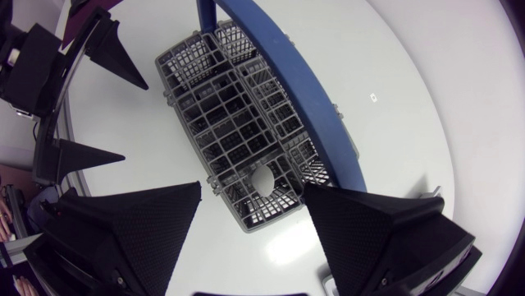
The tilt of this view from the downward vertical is 9°.
